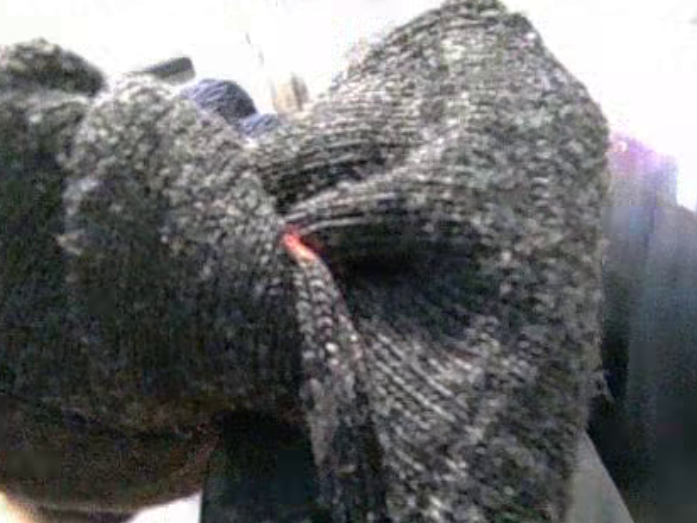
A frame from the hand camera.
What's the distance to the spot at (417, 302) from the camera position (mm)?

about 56 millimetres

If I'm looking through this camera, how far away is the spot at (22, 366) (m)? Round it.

about 0.06 metres

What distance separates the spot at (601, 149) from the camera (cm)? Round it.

about 6 centimetres

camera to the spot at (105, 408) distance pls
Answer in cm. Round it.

about 6 centimetres

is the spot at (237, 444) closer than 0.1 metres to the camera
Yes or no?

yes

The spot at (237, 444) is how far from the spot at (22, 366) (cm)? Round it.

about 2 centimetres

